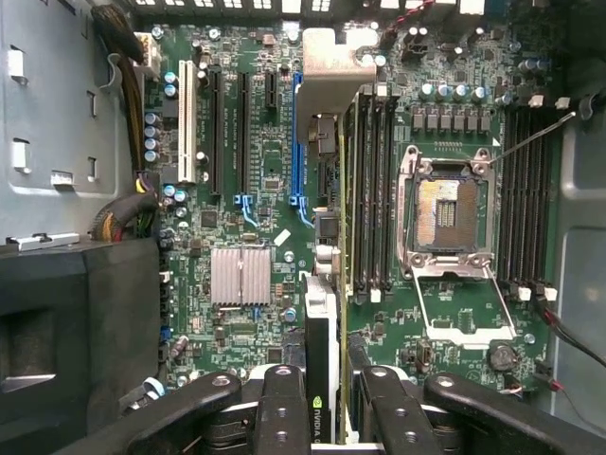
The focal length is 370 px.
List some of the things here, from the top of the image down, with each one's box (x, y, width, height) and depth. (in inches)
black cable bundle: [91, 5, 53, 165]; 8.1 in
green motherboard: [142, 13, 415, 377]; 11.1 in
metal bracket: [99, 53, 23, 42]; 9.1 in
white pci slot: [178, 61, 19, 122]; 10.4 in
black ram slot: [208, 66, 16, 129]; 10.6 in
black ram slot: [265, 70, 13, 40]; 10.7 in
black ram slot: [236, 72, 15, 122]; 10.8 in
blue pcie slot: [289, 72, 16, 136]; 10.9 in
black ram slot: [366, 100, 17, 187]; 11.1 in
cpu socket: [397, 145, 119, 204]; 11.3 in
silver heatsink: [210, 248, 61, 58]; 11.1 in
metal bracket: [411, 263, 106, 87]; 9.7 in

